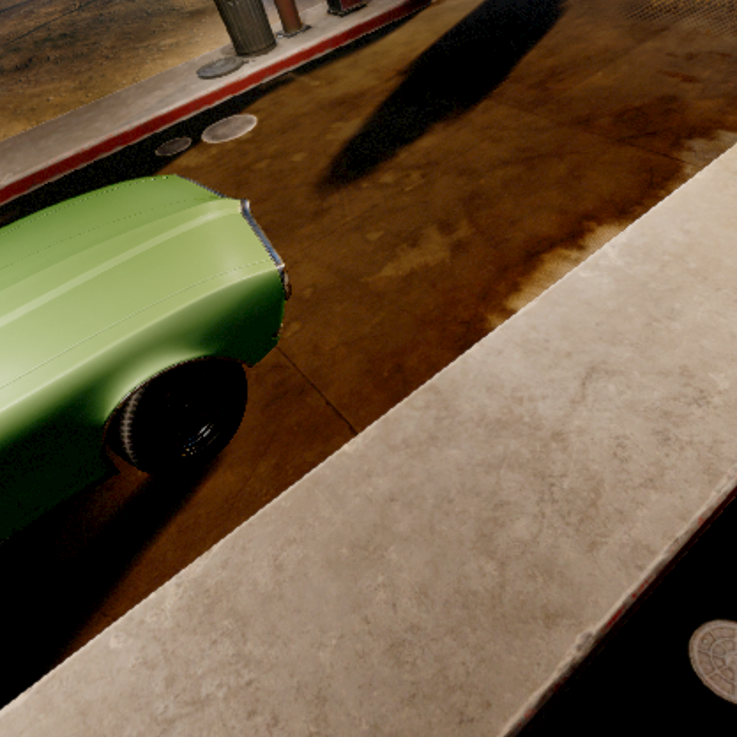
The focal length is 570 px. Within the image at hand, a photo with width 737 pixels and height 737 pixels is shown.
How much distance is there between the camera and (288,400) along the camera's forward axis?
144 inches

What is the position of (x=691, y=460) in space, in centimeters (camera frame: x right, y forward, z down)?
(148, 246, 42)

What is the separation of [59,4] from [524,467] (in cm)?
1499

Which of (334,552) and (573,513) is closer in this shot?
(573,513)

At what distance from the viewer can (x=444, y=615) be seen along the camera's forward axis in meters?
2.37

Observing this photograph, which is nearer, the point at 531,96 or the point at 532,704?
the point at 532,704

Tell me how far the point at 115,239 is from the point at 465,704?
10.0 feet

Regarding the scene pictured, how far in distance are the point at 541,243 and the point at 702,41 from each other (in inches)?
146

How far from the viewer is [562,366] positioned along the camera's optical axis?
299 cm

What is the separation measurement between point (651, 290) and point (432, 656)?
2.30m

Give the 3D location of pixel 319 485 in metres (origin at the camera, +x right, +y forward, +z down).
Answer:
(-0.23, 2.95, 0.58)

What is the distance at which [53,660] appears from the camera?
299 cm

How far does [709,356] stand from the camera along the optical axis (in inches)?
109

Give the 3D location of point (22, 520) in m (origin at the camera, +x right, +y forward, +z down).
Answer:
(-1.69, 3.11, 0.74)

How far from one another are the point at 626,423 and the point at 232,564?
1.99 m

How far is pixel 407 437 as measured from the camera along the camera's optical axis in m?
2.98

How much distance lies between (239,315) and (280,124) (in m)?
4.22

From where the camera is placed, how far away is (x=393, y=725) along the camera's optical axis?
2187 mm

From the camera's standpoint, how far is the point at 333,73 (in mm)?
7189

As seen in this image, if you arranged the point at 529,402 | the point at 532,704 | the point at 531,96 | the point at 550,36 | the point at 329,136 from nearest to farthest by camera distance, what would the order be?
the point at 532,704 < the point at 529,402 < the point at 531,96 < the point at 329,136 < the point at 550,36

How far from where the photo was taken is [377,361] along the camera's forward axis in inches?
145

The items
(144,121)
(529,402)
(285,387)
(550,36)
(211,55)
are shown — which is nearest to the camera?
(529,402)
